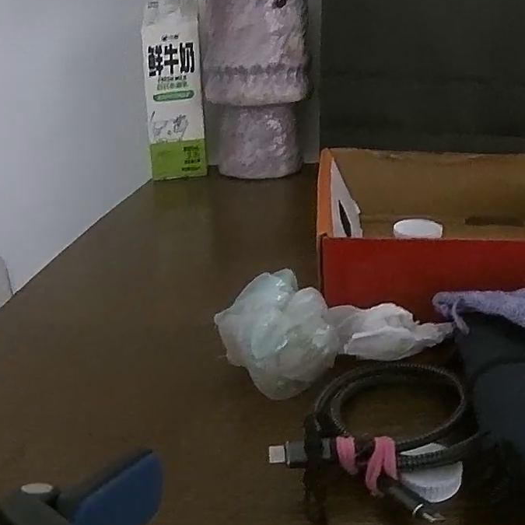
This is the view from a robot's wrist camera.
A hand reaching in from which edge of the photo is less likely to knock the red cardboard box located at column 484, row 197, right or left?
left

If the camera rolled a full turn around its lens axis, which side of the image would the red cardboard box located at column 484, row 197 be on, right or left?
right

